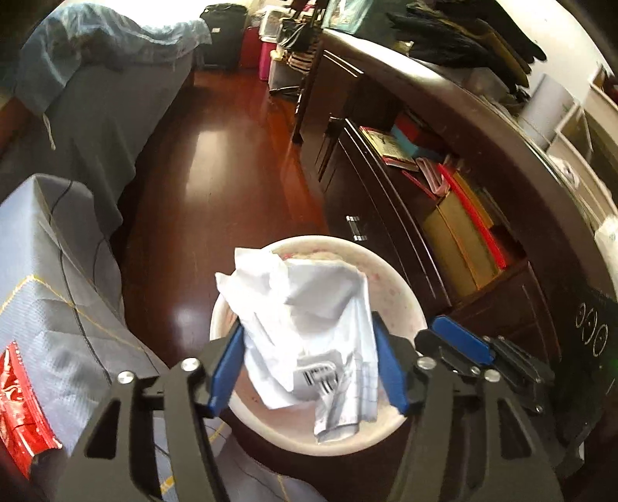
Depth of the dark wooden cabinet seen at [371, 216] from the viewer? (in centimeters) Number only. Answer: 56.0
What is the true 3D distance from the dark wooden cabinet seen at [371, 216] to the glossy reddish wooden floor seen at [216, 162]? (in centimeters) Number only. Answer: 73.1
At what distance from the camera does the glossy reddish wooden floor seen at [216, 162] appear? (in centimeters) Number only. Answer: 91.9
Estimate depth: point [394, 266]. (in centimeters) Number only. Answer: 48.6
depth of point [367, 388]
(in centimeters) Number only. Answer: 9.1
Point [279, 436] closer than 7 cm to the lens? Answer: No.
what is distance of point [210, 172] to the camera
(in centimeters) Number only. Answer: 87.8
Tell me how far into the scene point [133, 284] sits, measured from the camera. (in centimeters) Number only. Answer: 55.5
